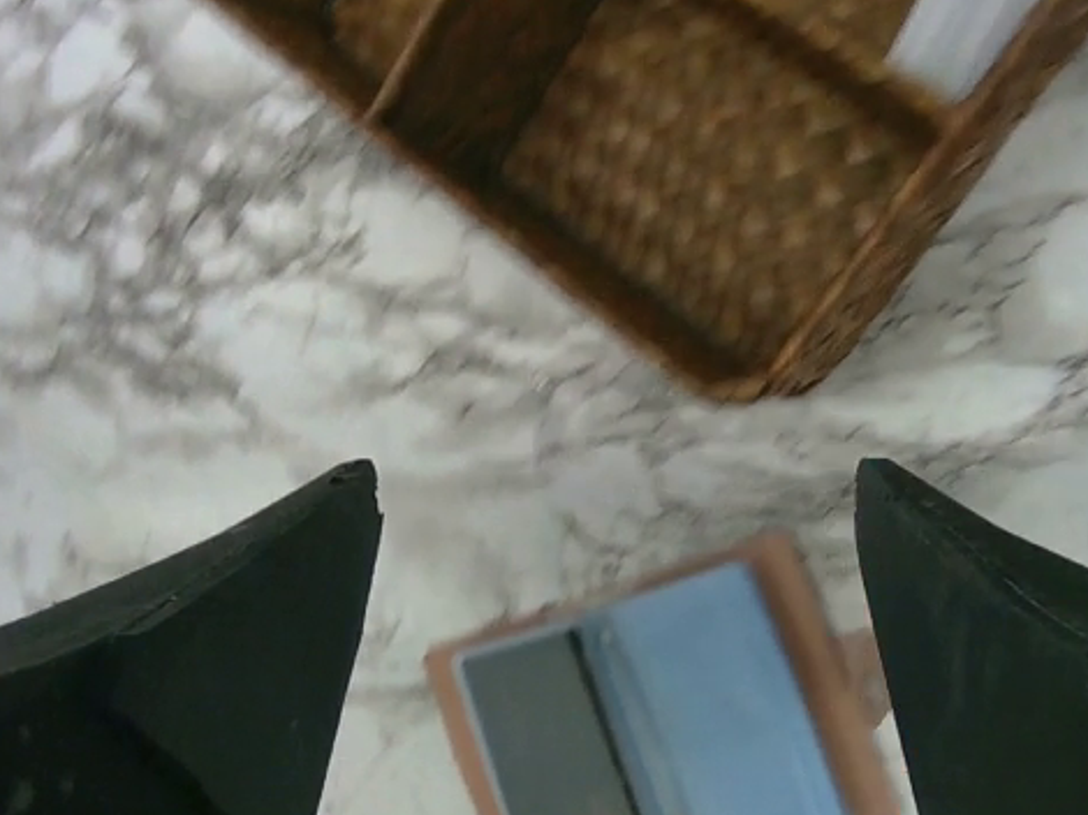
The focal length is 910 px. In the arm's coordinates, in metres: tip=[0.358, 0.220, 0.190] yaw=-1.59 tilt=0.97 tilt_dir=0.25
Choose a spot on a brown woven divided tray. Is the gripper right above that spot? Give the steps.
Brown woven divided tray: at (619, 17)
Spot straight below the gripper: (823, 441)
Offset right in the picture ~ -0.069 m
Offset up in the picture ~ 0.158 m
Picture right, in the arm's axes = (cos(yaw), sin(yaw)) = (cos(-1.59), sin(-1.59)) = (-0.019, -1.000)
Picture up, in the arm's axes = (-sin(yaw), cos(yaw)) = (1.000, -0.019)
Move = offset right * picture right + offset up * picture up = -0.069 * (-0.019, -1.000) + 0.158 * (1.000, -0.019) = (0.159, 0.066) m
New position = tip + move = (0.358, 0.220) + (0.159, 0.066) = (0.517, 0.286) m
Distance to move = sqrt(0.159**2 + 0.066**2) = 0.172 m
Lined up (within 0.02 m)? 0.172 >= 0.02, so no
